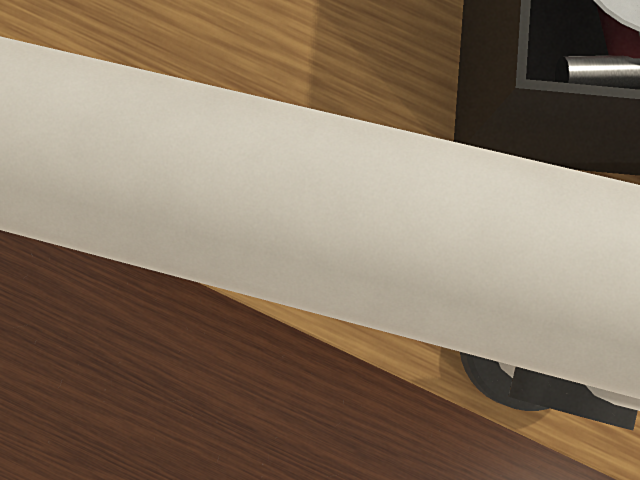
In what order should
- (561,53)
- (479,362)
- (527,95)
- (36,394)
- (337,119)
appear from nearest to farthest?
(337,119) < (527,95) < (479,362) < (561,53) < (36,394)

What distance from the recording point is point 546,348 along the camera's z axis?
243 millimetres

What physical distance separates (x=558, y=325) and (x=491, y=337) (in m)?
0.02

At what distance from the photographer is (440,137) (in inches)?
29.66

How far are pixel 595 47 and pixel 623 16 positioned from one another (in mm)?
133

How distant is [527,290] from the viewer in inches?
9.26

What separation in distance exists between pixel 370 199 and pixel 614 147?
0.47 metres

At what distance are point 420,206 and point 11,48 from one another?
0.449 ft

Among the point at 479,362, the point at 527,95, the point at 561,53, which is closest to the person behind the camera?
the point at 527,95

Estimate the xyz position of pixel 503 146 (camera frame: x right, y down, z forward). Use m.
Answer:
(0.145, -0.074, 0.689)

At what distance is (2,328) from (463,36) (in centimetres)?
101.0

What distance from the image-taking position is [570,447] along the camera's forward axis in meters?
0.73

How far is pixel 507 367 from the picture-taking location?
0.67 metres

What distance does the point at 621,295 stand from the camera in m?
0.23

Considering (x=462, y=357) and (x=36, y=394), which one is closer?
(x=462, y=357)

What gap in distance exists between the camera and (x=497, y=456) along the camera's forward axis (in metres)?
1.45

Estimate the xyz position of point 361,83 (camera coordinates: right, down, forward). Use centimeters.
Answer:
(3.6, -13.6, 75.7)

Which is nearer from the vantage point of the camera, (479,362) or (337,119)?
(337,119)

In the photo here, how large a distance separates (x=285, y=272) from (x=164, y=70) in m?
0.54

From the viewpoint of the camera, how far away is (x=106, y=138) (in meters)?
0.25

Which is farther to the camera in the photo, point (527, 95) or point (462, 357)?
point (462, 357)

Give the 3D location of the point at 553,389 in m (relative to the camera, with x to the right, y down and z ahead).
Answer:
(0.144, 0.092, 0.536)

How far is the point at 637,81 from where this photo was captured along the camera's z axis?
648 mm
